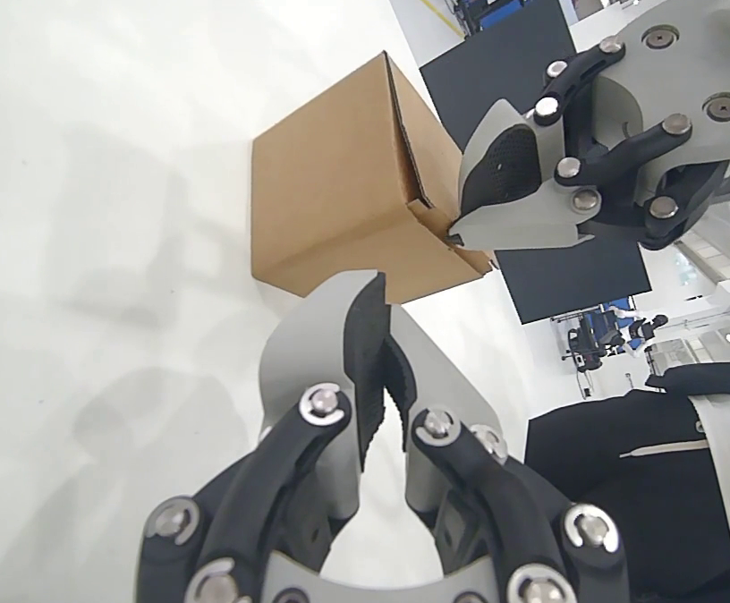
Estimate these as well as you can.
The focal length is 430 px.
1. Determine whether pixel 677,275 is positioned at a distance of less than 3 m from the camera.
No
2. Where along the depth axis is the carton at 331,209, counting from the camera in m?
Somewhere near 0.18 m.
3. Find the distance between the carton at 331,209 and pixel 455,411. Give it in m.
Looks like 0.11 m.
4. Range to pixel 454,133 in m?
1.07 m, roughly.
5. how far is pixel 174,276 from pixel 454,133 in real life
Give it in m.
My estimate is 1.04 m.
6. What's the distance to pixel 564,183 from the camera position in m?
Approximately 0.15 m.
